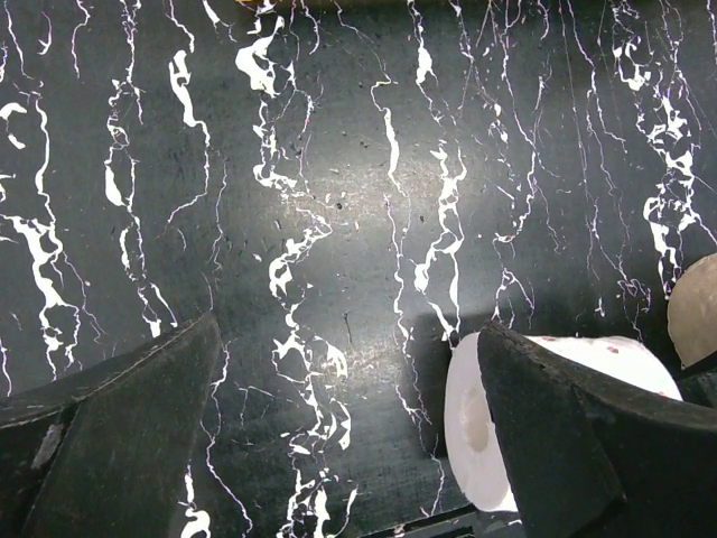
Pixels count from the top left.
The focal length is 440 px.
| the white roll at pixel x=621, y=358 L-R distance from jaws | right: 17 centimetres |
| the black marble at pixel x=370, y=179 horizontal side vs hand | right |
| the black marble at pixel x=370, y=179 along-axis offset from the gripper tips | 18 centimetres |
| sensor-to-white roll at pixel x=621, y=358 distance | 27 centimetres |
